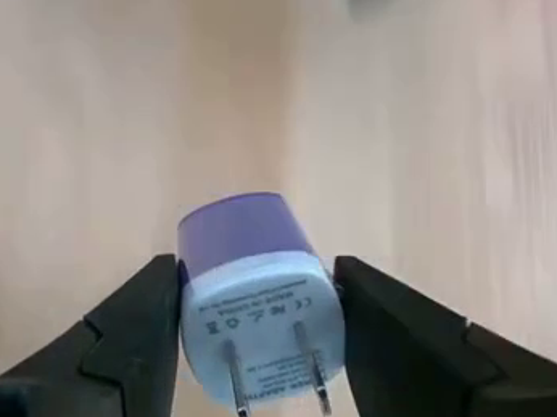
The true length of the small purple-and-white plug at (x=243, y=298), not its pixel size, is 4.1 cm.
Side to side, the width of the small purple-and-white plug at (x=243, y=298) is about 2.7 cm.
